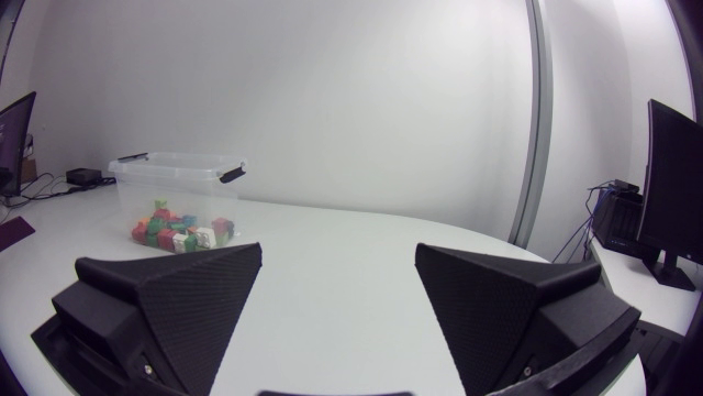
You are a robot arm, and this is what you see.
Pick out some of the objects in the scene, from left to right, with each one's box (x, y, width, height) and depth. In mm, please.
1. clear plastic storage box: [109, 153, 137, 100], 372 mm
2. colorful toy block: [132, 223, 15, 21], 394 mm
3. colorful toy block: [147, 218, 19, 17], 389 mm
4. colorful toy block: [157, 229, 21, 22], 398 mm
5. colorful toy block: [172, 233, 16, 20], 399 mm
6. colorful toy block: [183, 234, 15, 18], 399 mm
7. colorful toy block: [196, 227, 20, 22], 397 mm
8. colorful toy block: [211, 218, 16, 17], 440 mm

